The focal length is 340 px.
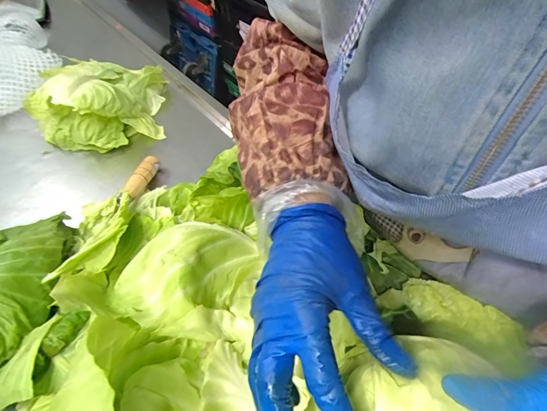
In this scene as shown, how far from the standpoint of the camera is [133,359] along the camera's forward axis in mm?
256

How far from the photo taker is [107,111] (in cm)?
52.5

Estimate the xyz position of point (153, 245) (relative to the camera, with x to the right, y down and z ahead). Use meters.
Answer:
(-0.116, 0.039, 0.329)

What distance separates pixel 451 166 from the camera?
0.650ft

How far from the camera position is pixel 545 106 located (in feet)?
0.505

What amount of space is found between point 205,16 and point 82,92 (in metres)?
0.906

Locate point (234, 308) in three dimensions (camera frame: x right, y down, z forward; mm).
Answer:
(-35, 93, 307)

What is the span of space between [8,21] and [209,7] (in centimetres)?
75.1

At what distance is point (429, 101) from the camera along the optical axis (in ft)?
0.631

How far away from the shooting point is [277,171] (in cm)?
25.6

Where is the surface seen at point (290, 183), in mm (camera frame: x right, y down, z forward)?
(13, -16, 247)

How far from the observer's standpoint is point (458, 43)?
0.590 ft

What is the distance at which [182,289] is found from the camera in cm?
28.7

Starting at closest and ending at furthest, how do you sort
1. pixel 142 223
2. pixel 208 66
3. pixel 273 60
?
1. pixel 273 60
2. pixel 142 223
3. pixel 208 66

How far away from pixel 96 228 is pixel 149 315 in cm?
22.1

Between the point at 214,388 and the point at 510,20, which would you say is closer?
the point at 510,20

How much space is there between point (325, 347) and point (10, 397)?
11.09 inches

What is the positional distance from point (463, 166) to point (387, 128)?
52 mm

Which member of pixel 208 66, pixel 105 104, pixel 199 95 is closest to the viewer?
pixel 105 104

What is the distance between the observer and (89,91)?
518 millimetres

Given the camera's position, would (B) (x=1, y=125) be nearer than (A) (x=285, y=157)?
No

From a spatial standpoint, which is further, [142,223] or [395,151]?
[142,223]

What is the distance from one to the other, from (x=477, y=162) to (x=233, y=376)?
0.761 feet
